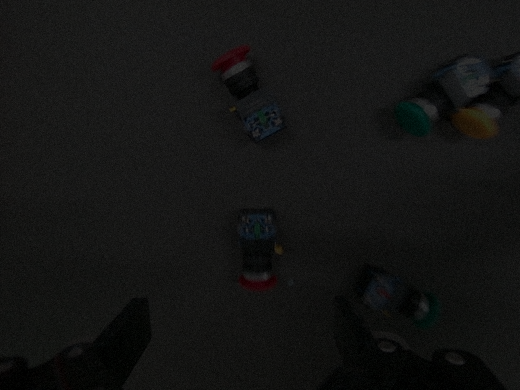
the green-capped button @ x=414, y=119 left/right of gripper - Right.
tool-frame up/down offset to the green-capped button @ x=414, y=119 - Up: 124mm.
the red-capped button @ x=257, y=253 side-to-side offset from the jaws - Right: 6mm.
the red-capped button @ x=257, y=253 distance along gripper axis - 137mm.
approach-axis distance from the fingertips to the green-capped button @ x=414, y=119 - 135mm.
